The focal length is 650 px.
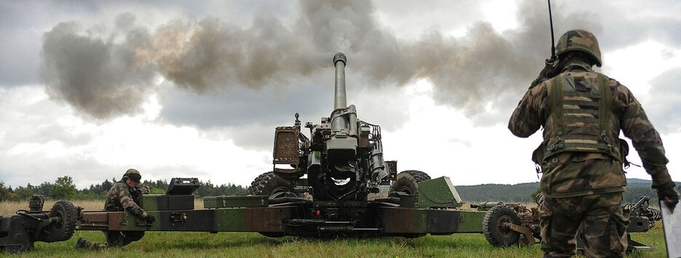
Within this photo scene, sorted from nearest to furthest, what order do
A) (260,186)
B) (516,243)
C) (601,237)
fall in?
(601,237), (516,243), (260,186)

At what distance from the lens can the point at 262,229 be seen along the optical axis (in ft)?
32.4

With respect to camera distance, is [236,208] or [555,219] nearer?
[555,219]

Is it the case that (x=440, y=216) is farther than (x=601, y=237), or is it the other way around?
(x=440, y=216)

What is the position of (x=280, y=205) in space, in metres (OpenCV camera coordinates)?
(-0.96, 1.21, 10.34)

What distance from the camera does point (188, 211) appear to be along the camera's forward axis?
9.48 m

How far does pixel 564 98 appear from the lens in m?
4.14

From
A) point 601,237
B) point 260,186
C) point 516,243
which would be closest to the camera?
point 601,237

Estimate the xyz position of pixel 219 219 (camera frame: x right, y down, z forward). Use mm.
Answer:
(-1805, 1349, 9648)

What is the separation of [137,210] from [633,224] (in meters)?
6.48

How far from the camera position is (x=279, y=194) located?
1148cm

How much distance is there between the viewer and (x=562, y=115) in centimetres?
413

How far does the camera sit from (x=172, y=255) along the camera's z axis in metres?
8.14

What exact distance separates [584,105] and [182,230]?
6.77 m

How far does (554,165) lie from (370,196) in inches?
310

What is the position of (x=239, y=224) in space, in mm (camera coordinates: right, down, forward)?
(-1523, 1435, 9789)

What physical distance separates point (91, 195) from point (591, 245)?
4332 cm

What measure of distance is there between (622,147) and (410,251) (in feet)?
13.9

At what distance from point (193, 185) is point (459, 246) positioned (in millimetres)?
3982

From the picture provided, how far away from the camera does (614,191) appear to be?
158 inches

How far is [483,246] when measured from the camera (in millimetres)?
9094

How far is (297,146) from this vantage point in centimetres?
1051

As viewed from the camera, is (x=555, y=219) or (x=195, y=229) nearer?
(x=555, y=219)
